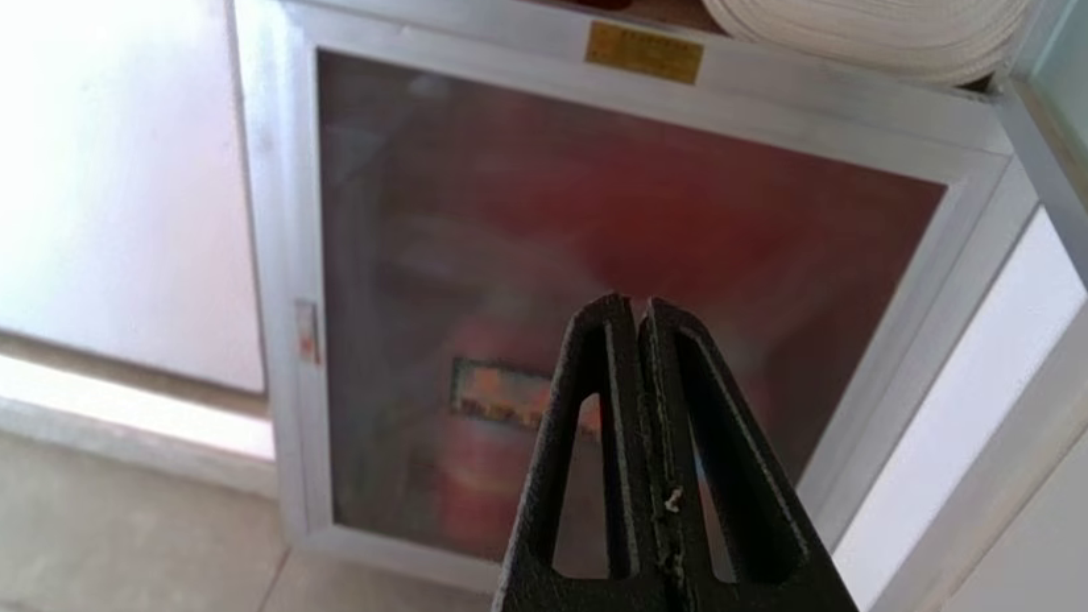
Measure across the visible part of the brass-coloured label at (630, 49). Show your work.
True size ≈ 9.2 cm
Opposite edges: (588, 40), (699, 64)
Size in the image = √((699 − 588)² + (64 − 40)²) = 114 px
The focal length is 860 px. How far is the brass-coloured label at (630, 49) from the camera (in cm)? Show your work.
Distance = focal length × true size / size in the image = 860 × 9.2 / 114 = 69.4 cm
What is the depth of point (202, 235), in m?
1.17
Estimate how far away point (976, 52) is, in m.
0.67
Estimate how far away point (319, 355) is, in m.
0.97
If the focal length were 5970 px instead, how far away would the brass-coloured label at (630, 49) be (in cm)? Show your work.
Distance = focal length × true size / size in the image = 5970 × 9.2 / 114 = 481.8 cm
